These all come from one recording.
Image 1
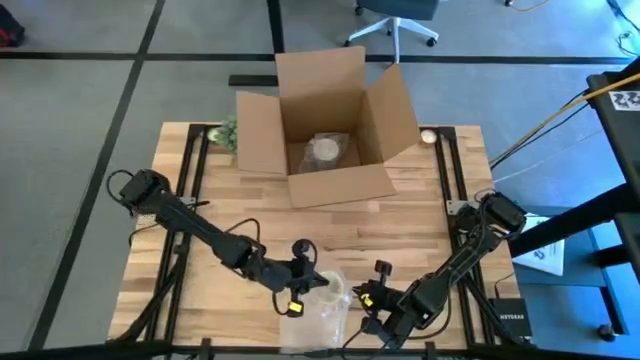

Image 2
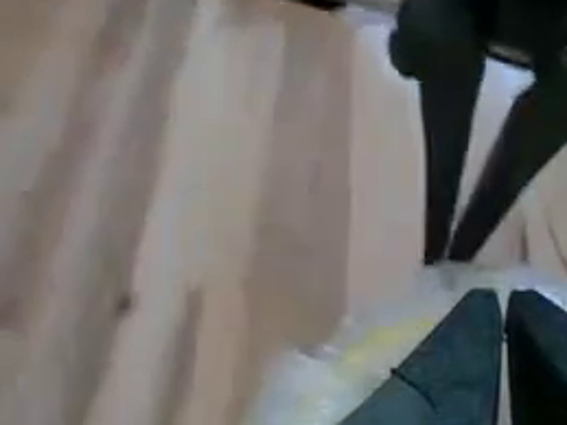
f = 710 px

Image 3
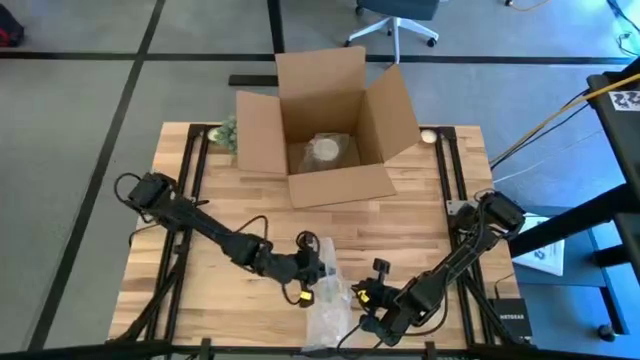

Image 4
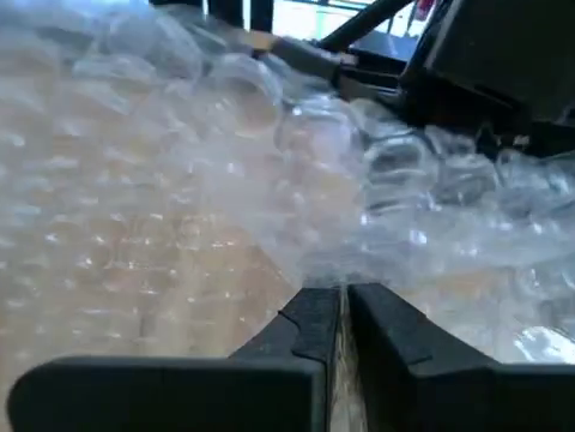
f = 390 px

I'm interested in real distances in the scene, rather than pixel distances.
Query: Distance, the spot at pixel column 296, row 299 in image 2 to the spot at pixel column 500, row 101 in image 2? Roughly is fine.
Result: 17 centimetres.
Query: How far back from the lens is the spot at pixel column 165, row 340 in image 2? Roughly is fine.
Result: 32 centimetres.
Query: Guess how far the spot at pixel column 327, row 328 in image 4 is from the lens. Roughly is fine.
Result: 7 centimetres.
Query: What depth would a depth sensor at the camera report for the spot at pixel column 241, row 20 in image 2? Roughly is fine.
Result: 47 centimetres.
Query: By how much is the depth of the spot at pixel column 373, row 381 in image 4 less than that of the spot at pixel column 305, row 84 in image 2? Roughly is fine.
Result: 35 centimetres.
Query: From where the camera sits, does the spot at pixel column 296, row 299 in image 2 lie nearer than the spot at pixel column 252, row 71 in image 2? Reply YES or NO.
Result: YES.
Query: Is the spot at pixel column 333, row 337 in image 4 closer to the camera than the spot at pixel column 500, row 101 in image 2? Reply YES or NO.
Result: YES.
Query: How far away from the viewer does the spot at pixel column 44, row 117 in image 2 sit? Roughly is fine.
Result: 42 centimetres.
